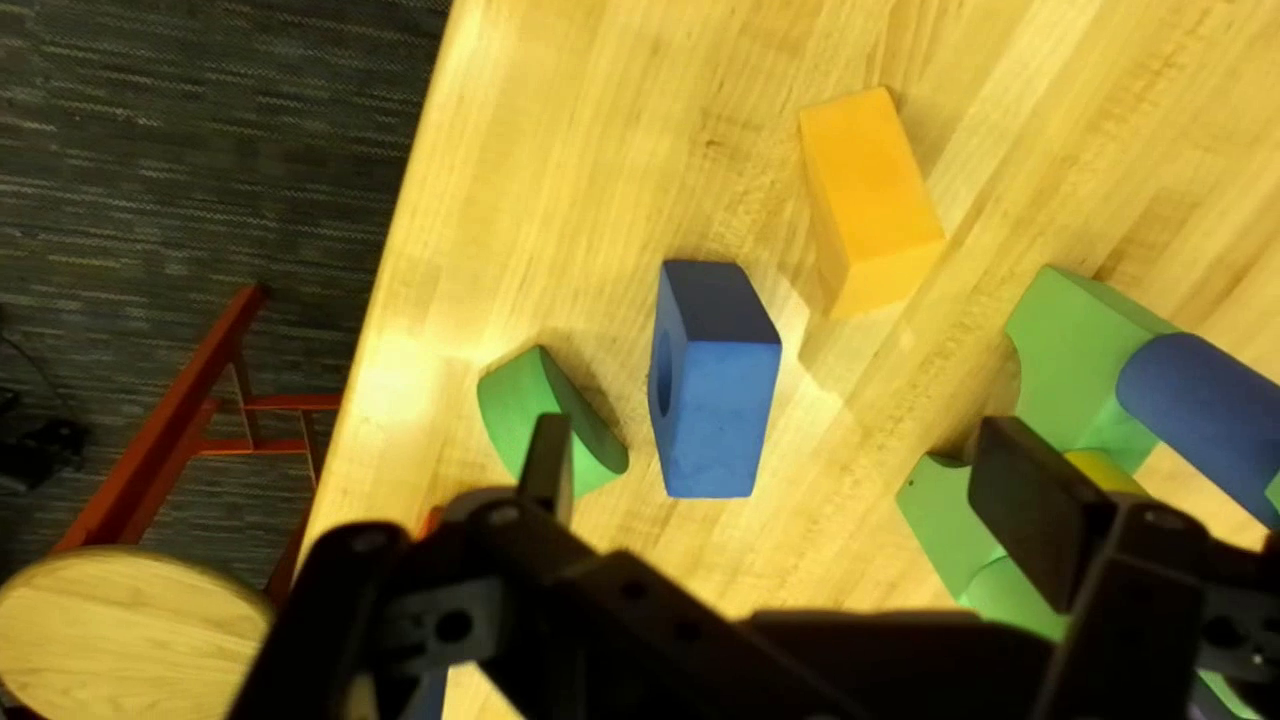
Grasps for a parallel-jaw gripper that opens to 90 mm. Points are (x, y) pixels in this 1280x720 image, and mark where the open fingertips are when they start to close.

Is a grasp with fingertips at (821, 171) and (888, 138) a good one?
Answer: No

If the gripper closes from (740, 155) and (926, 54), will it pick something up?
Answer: No

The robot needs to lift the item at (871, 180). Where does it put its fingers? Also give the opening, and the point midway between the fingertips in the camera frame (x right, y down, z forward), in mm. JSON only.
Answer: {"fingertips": [[799, 252], [940, 207]], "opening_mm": 61, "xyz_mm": [97, -55, 310]}

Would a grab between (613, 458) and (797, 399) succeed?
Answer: Yes

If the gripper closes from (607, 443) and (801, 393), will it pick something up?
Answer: Yes

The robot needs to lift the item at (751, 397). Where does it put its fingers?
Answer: [[632, 378], [779, 410]]

